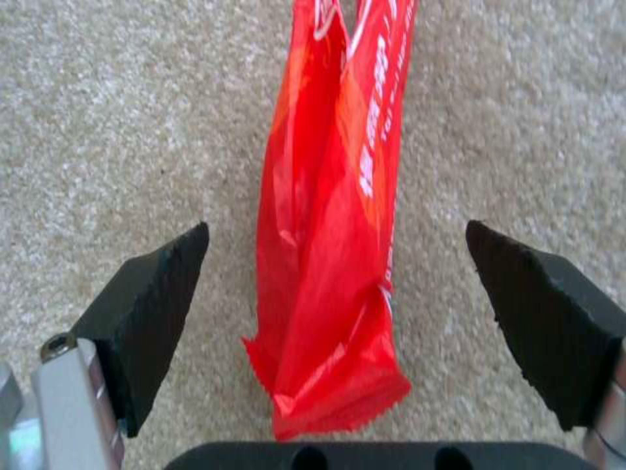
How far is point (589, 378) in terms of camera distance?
7.3 centimetres

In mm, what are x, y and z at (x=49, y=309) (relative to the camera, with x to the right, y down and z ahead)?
(-131, 28, 155)

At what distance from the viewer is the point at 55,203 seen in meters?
0.164

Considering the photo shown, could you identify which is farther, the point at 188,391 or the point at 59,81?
the point at 59,81

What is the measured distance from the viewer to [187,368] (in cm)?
14.5

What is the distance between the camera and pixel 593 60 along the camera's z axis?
14.7 centimetres

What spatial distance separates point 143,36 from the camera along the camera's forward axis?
6.88 inches

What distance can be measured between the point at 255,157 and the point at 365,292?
3.29 inches

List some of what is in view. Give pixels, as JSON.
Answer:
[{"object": "red wrapper", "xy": [332, 249]}]

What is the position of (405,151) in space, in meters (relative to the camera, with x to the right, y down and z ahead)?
(0.043, -0.030, 0.151)

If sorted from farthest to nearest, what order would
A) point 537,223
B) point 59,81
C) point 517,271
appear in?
point 59,81 > point 537,223 > point 517,271

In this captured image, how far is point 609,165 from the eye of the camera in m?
0.140

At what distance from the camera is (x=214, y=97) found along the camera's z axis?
0.543 ft

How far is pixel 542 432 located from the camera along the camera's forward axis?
0.128 meters

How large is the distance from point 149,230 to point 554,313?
164mm

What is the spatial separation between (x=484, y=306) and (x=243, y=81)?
0.142 m

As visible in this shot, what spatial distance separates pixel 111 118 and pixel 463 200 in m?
0.182

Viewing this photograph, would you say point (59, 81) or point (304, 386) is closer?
point (304, 386)
